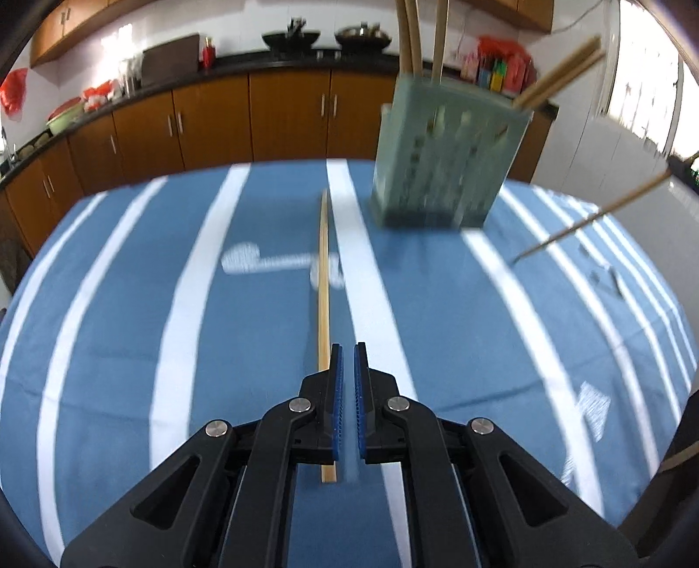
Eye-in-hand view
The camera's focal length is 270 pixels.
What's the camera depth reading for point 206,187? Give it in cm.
28.6
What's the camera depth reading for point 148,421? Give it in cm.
11.0
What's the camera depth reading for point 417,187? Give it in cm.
22.0
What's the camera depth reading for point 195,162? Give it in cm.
111.8
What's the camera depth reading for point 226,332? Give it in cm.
16.0
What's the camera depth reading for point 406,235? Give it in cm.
24.5
